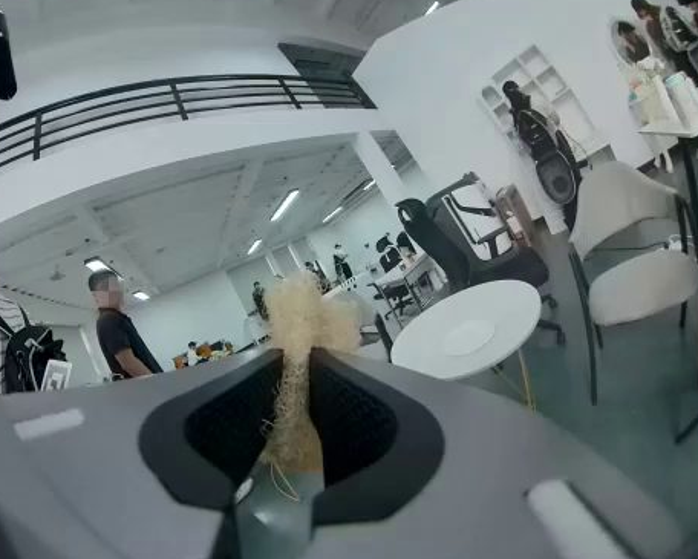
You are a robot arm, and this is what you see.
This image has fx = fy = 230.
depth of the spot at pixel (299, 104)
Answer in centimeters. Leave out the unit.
206.7
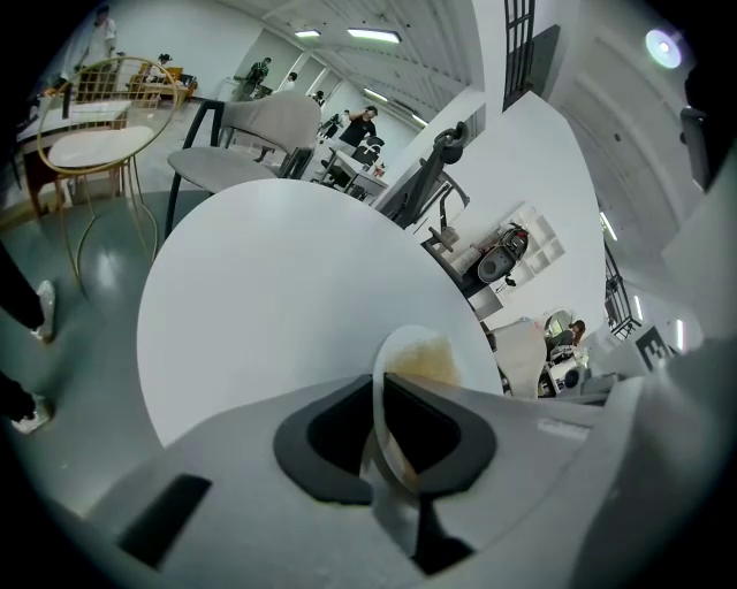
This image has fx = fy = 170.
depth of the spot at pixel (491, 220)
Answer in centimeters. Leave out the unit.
196.2
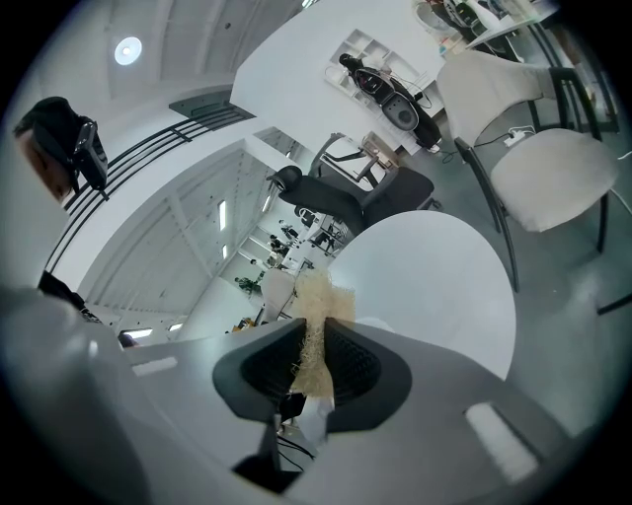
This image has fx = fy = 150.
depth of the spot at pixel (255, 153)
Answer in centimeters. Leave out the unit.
193.7
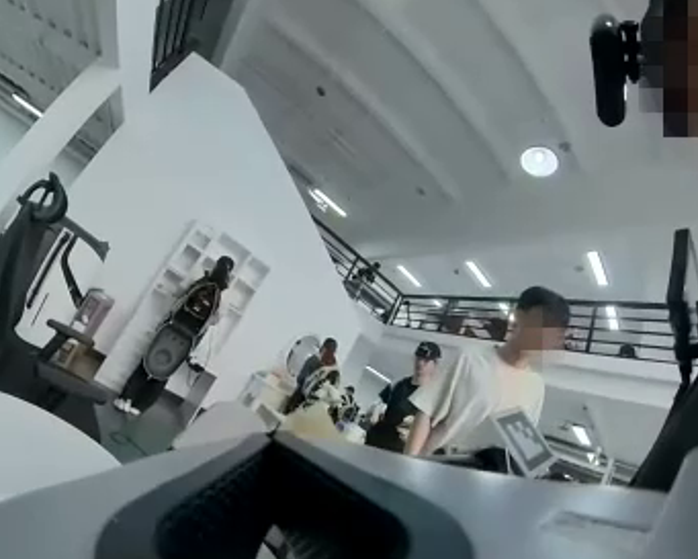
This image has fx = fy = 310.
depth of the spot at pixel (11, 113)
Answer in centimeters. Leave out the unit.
214.8
